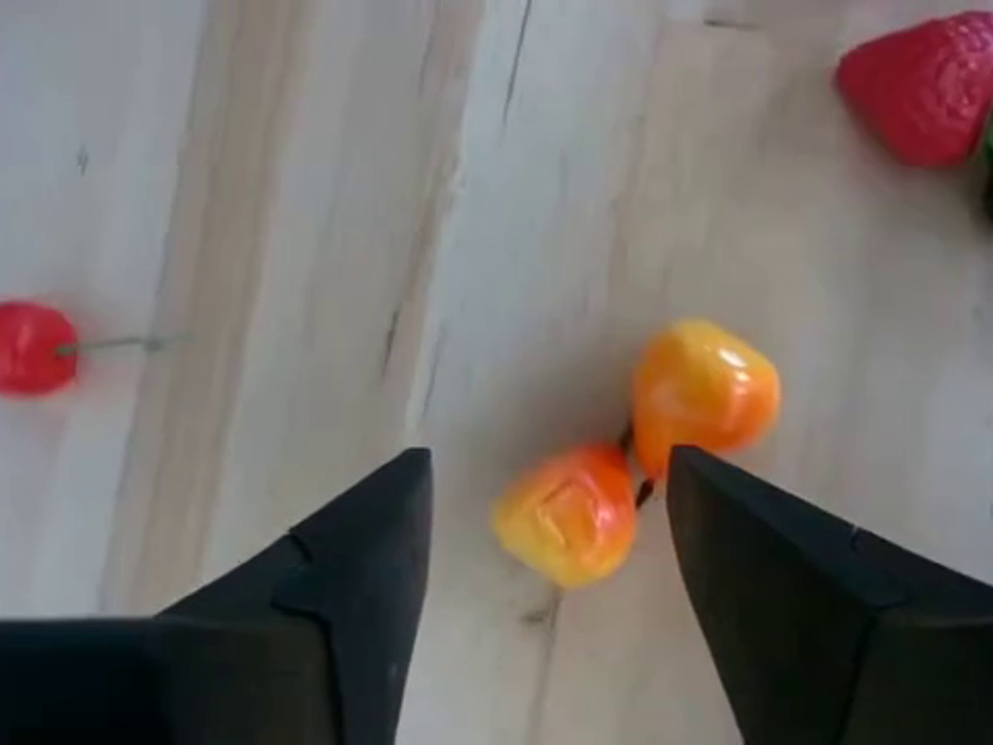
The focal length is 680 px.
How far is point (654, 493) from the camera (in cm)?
16.0
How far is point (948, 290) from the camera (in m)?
0.161
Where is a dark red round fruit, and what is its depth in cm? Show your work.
Pixel: (15, 334)
Edges: (15, 301), (15, 394)
Apparent size = 394 - 301 = 93 px
True size ≈ 2.3 cm
Distance = focal length * true size / apparent size = 680 * 2.3 / 93 = 16.8 cm
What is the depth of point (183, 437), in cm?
17.0
